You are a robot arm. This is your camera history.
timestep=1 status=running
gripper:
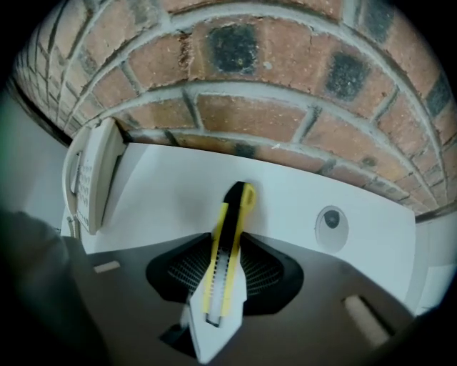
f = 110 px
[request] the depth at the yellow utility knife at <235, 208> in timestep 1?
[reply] About 0.113 m from the camera.
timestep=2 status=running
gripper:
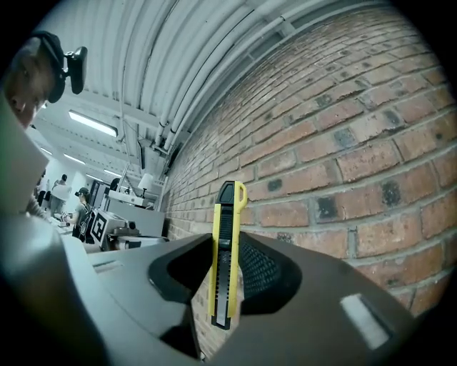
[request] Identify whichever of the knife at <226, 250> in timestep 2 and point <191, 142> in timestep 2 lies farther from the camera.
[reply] Point <191, 142> in timestep 2, by depth.
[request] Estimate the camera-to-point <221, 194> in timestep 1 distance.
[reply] That's 0.129 m.
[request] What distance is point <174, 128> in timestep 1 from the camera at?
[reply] Looks like 0.137 m.
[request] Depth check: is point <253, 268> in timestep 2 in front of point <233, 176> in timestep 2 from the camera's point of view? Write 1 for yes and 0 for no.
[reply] 1
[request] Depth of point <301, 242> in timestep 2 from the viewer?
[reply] 0.155 m, roughly.
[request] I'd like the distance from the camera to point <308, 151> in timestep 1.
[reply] I'd estimate 0.116 m.
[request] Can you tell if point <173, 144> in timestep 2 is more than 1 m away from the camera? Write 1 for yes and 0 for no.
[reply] 1
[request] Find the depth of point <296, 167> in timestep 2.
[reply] Point <296, 167> in timestep 2 sits about 0.206 m away.
